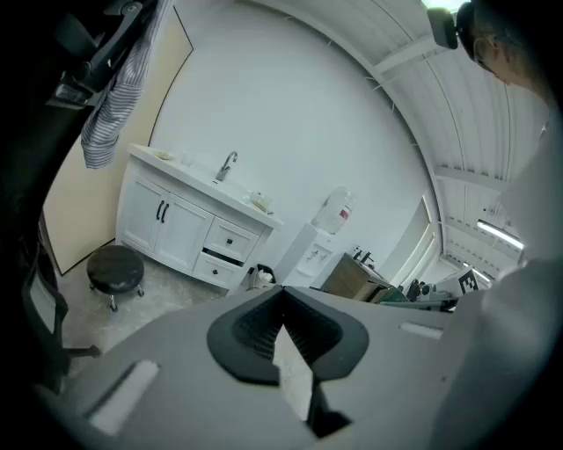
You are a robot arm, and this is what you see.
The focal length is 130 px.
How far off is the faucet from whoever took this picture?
0.948 metres
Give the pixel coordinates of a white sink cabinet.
[179, 227]
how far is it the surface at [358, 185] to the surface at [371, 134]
0.655 metres
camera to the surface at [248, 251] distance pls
0.823 metres
